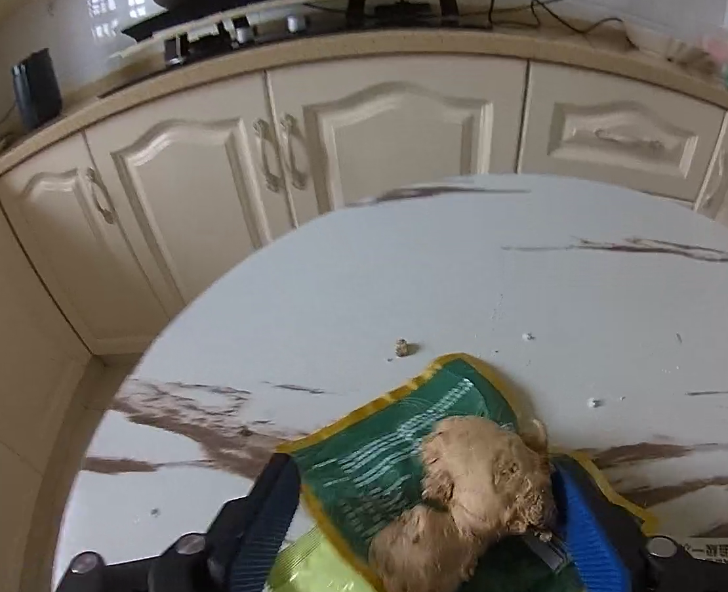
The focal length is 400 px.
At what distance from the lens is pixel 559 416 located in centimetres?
12.9

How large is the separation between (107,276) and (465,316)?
0.875m

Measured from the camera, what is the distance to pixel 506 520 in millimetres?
85

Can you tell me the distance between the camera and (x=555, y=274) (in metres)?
0.187

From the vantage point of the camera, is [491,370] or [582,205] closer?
[491,370]

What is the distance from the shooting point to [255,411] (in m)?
0.147

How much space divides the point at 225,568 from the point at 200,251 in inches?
29.46

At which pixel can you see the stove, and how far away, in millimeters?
(274, 25), 589 millimeters

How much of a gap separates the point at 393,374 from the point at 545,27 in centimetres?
101.6

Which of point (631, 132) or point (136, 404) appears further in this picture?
point (631, 132)

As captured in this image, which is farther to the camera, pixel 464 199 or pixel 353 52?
pixel 353 52

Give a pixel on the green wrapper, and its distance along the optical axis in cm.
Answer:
(396, 487), 11.6 cm

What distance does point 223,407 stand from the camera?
15.0 cm

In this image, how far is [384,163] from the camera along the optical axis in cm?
60.8

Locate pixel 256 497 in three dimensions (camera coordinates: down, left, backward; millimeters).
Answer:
(45, 26, -84)

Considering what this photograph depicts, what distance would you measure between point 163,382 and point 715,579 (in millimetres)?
200

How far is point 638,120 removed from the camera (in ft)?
1.622

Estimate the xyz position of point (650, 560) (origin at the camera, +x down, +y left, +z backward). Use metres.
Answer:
(0.050, -0.054, -0.051)

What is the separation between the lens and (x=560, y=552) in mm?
90
